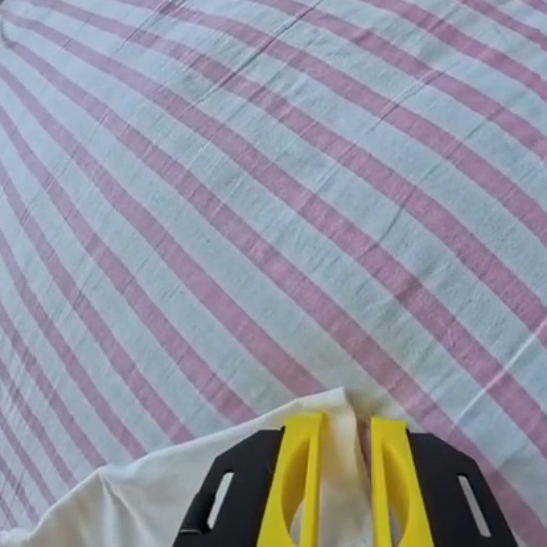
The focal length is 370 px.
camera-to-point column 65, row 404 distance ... 0.330 metres.
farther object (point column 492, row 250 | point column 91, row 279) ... Point column 91, row 279.
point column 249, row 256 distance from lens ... 0.286 metres.
